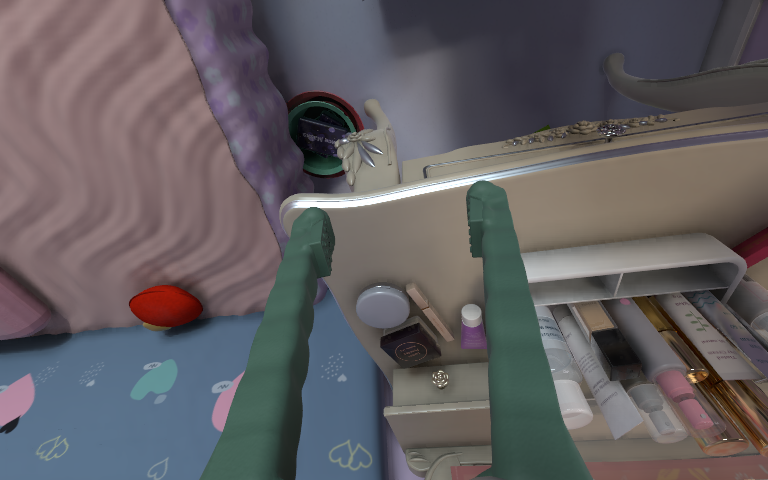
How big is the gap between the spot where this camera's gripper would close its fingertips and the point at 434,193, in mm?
207

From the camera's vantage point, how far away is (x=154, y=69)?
1.963ft

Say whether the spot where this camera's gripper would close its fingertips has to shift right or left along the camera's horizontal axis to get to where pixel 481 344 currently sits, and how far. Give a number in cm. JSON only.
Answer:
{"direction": "right", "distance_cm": 14.5}

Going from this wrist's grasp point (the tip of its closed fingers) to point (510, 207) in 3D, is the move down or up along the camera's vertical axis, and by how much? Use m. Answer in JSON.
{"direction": "up", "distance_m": 0.025}

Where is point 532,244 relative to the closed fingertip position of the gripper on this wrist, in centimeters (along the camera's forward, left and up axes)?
(23.5, -17.9, -1.8)

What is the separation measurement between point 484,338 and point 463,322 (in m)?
0.055

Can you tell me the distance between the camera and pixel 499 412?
2.38 inches

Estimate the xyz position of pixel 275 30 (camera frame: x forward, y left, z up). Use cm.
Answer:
(91.8, 30.6, 59.0)

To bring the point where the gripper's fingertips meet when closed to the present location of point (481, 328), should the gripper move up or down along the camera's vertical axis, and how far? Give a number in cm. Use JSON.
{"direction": "down", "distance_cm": 14.1}

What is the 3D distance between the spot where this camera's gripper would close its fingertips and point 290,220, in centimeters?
25.5

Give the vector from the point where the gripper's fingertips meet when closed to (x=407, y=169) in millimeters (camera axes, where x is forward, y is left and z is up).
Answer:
(287, -26, 87)

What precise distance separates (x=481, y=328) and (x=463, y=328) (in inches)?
1.00

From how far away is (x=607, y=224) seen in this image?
38.7cm

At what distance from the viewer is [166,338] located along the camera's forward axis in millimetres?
981

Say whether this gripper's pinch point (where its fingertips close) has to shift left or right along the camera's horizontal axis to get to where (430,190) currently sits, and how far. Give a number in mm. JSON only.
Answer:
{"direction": "right", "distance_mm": 45}

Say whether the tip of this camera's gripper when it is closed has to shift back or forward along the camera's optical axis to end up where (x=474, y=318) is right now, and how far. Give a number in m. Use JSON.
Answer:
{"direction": "forward", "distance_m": 0.280}

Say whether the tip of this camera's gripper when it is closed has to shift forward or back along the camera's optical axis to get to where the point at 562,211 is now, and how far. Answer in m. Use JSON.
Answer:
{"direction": "forward", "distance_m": 0.205}

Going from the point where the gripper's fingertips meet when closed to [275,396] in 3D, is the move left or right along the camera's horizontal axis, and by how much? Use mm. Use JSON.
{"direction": "left", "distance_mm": 32}

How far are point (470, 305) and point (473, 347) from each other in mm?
95

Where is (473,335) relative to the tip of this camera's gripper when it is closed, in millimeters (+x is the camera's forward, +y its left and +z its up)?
(306, -124, -153)
